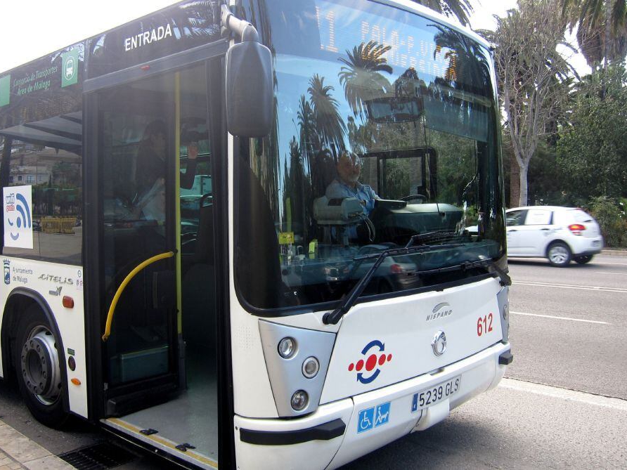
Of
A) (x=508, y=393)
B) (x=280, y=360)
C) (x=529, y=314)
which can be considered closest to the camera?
(x=280, y=360)

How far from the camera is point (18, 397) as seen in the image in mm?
5459

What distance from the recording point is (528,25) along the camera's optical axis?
23.5m

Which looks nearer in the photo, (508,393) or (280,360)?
(280,360)

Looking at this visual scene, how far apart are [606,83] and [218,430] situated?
110ft

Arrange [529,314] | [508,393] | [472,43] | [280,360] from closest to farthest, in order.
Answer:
[280,360] < [472,43] < [508,393] < [529,314]

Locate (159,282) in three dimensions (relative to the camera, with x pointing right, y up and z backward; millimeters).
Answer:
(-1080, -334, -4224)

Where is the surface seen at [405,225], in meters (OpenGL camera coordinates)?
(0.54, 0.06, -3.57)

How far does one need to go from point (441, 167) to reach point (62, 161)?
259 centimetres

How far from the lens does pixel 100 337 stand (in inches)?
155

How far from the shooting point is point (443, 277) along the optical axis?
3.72 m

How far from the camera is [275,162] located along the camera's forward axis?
9.90ft

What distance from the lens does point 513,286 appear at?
12.4 metres

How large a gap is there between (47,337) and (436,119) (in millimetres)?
3190

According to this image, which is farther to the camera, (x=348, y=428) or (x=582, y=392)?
(x=582, y=392)

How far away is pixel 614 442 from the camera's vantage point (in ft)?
14.4

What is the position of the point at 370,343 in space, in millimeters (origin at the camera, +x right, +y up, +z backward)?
(300, -576, -3248)

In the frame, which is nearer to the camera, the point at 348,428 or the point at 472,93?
the point at 348,428

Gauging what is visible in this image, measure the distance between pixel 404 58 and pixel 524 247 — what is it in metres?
14.1

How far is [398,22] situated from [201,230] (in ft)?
7.68

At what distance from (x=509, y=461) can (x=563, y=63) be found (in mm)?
23476

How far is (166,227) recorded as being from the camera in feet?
14.0

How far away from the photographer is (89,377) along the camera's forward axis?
401 cm
